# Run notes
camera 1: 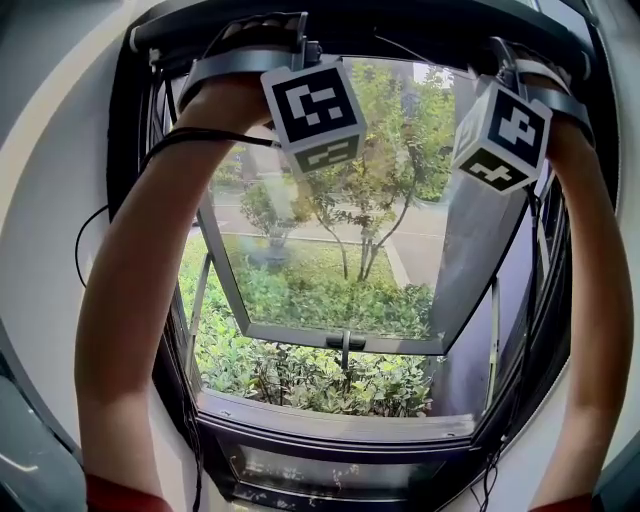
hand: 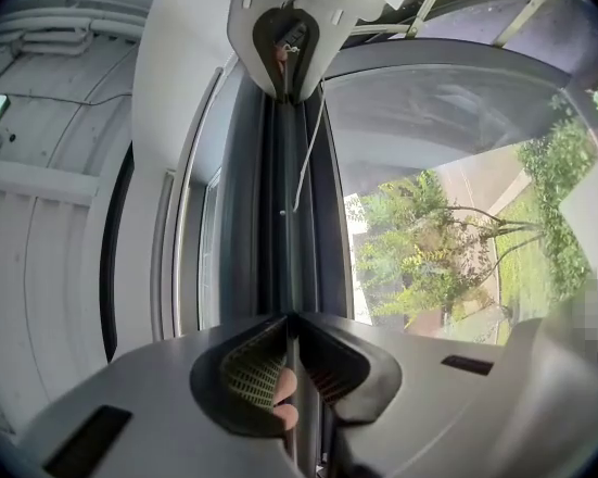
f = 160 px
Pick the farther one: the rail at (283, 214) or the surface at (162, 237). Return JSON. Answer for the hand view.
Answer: {"answer": "surface at (162, 237)"}
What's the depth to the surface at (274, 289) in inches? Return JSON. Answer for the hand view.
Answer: {"answer_in": 4.8}
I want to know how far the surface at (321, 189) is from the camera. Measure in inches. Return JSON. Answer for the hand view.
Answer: {"answer_in": 5.4}
